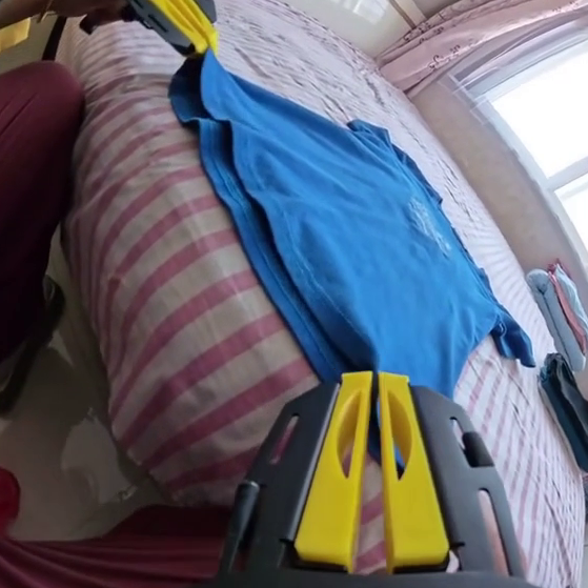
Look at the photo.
What distance separates point (169,450) from the camera?
Answer: About 29.6 centimeters
Compare the depth of point (244,418) and point (461,299). Which is farther?
Answer: Point (461,299)
In three-dimensional space, how far apart are point (126,301) and point (465,384)?
Answer: About 49.3 centimeters
Could you estimate how much farther point (540,260) is from the camera than point (234,440)?
Answer: About 175.0 centimeters
Is the distance from the camera to point (465,384) greater than the distance to point (126,301)?
Answer: Yes
